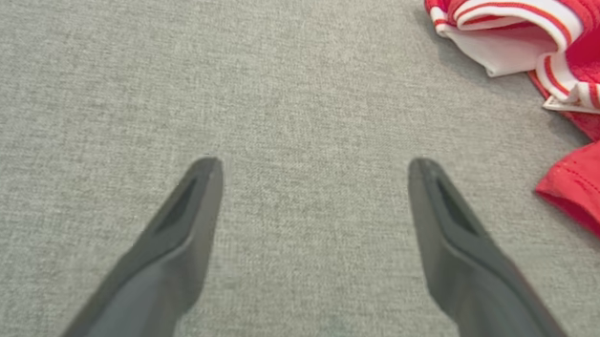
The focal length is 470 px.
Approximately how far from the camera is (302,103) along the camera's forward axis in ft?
0.638

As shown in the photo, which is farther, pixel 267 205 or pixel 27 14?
pixel 27 14

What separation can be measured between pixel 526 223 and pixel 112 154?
0.159 meters

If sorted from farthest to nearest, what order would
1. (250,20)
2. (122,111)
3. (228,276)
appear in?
(250,20)
(122,111)
(228,276)

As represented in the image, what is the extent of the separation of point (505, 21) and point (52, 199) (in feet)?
0.676

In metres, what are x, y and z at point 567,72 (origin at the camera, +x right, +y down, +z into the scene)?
(0.136, -0.049, 0.232)

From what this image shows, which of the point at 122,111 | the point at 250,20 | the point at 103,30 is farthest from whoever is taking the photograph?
the point at 250,20

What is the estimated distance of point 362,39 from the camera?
23.3 centimetres

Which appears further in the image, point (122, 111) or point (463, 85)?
point (463, 85)

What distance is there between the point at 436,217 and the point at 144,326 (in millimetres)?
53

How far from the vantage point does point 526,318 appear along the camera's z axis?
0.067 metres

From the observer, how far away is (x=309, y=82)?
20.4cm

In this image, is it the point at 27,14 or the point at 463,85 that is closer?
the point at 27,14

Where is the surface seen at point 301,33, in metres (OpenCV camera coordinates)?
(0.001, -0.066, 0.225)

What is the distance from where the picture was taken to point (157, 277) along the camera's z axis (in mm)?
75

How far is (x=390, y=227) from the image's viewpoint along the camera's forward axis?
16.8cm

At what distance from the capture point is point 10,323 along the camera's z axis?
123 mm

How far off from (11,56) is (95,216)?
0.079 meters

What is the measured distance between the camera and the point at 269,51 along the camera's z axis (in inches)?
8.32

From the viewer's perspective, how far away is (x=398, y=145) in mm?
193

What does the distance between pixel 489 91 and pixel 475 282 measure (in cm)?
18.0

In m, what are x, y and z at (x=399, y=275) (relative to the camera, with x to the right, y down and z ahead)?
(0.034, 0.036, 0.159)
